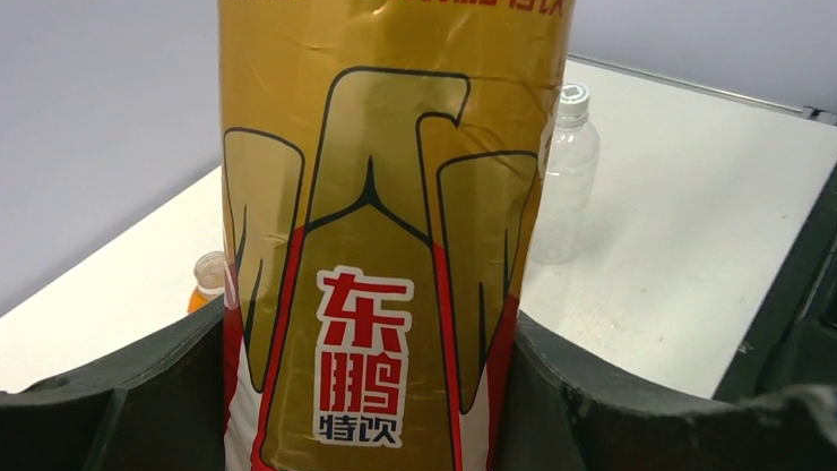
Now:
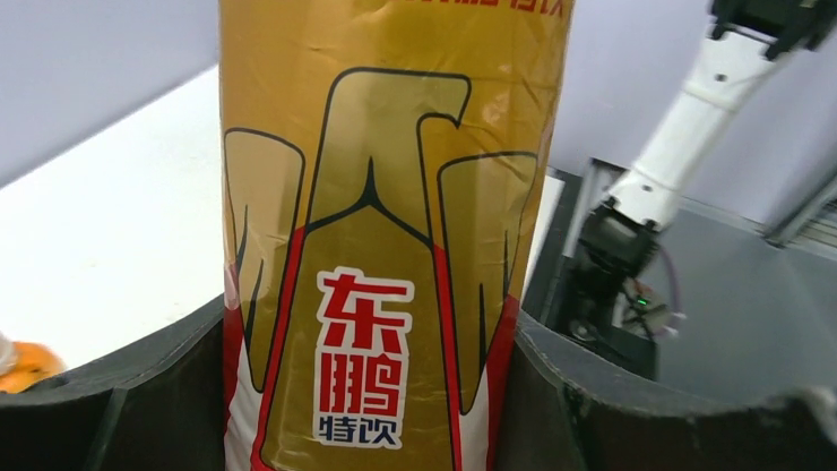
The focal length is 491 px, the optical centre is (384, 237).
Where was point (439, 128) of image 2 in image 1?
moved
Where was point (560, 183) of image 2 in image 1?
out of view
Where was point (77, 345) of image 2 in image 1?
hidden
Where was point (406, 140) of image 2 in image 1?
moved
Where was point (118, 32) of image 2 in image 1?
hidden
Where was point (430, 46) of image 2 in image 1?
moved
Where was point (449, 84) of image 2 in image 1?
moved
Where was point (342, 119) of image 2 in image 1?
moved
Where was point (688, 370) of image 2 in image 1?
out of view
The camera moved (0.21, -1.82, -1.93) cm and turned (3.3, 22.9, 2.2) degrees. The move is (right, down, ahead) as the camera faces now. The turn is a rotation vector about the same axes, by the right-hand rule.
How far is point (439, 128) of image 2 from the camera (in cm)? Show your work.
Match in image 1: it moved, so can't triangulate
Depth by eye ≈ 7.5 cm
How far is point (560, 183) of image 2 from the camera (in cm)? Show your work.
Match in image 1: out of view, so can't triangulate
Depth by eye ≈ 81.9 cm
